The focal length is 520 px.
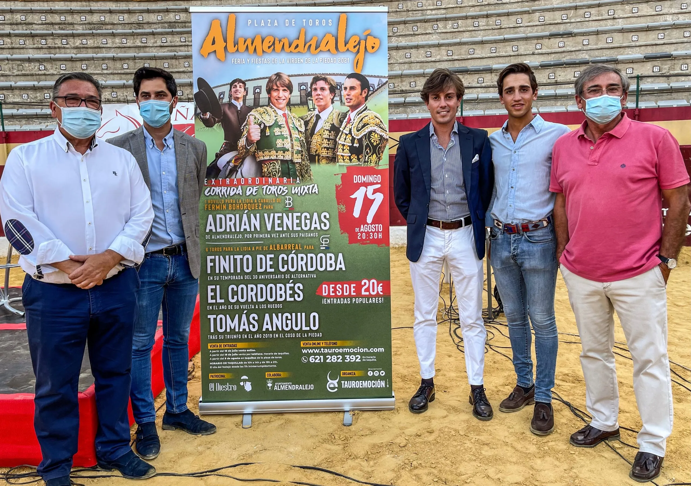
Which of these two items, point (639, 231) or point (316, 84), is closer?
point (639, 231)

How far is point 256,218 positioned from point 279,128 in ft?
1.97

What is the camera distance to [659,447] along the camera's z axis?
272cm

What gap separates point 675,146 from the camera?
8.47 feet

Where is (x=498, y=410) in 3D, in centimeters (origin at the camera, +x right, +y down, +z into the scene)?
(104, 114, 349)

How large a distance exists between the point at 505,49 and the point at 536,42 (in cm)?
75

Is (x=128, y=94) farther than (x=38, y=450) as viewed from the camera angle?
Yes

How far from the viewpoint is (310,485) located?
8.84 feet

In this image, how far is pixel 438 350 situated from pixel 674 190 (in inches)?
102

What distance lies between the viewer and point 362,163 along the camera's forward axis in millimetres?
3402

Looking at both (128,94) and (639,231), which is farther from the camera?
(128,94)

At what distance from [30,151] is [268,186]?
1.34 metres

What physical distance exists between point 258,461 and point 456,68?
1202 centimetres

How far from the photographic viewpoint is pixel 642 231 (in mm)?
2650

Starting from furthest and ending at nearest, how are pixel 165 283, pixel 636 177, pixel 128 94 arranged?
1. pixel 128 94
2. pixel 165 283
3. pixel 636 177

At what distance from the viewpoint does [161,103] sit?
3002mm

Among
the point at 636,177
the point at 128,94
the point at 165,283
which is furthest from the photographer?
the point at 128,94

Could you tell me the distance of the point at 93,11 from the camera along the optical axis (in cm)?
1491

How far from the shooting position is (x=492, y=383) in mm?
3934

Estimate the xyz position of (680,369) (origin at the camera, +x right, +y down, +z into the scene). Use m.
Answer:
(2.63, 0.99, 4.05)

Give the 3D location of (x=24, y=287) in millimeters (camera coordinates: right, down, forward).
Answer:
(-1580, 220, 2539)

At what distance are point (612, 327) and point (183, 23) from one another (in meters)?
15.5

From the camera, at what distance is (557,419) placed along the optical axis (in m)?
3.35
